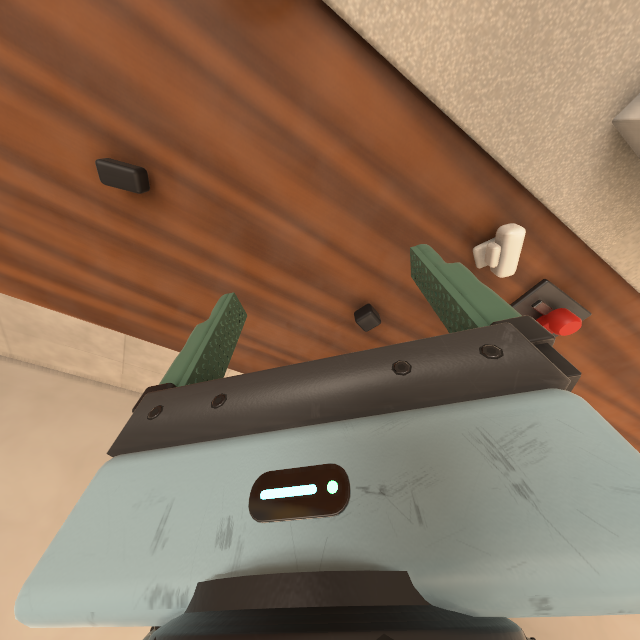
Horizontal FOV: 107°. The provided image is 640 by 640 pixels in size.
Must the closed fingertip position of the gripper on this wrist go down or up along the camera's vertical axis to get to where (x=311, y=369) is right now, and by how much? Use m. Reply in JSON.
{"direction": "down", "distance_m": 0.037}

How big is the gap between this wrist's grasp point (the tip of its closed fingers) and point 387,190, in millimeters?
137

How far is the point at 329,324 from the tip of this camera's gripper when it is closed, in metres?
0.176

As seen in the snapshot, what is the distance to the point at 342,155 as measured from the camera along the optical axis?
20.6cm

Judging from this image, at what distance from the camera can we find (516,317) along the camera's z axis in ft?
0.248

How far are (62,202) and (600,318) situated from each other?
64.1 cm

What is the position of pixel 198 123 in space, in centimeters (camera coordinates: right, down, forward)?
(-9.9, -16.1, 19.3)

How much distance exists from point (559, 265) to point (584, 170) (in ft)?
0.336

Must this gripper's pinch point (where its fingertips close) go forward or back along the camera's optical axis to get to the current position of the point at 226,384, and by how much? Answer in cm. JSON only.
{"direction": "back", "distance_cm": 8.0}

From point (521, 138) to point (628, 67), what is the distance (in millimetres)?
67

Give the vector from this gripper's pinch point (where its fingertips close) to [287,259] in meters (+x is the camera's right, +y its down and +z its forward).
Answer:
(-0.037, -0.045, 0.114)

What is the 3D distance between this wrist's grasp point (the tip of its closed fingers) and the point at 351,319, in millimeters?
174

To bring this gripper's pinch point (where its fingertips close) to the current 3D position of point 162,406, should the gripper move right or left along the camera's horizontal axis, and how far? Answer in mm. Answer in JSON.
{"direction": "left", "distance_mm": 48}

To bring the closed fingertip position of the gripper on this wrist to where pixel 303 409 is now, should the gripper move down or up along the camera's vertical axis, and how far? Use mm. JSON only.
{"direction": "down", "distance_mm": 44}

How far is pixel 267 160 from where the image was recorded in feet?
0.683

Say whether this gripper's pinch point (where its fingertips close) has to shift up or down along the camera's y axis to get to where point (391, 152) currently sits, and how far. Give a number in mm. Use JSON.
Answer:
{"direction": "up", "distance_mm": 122}

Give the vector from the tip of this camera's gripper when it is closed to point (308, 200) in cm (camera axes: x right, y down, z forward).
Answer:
(-1.2, -9.3, 7.7)

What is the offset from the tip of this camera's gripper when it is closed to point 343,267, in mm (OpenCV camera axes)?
(26, -37, 120)

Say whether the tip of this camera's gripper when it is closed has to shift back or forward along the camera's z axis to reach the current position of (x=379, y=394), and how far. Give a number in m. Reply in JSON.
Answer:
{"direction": "back", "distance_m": 0.096}

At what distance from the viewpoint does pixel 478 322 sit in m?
0.080
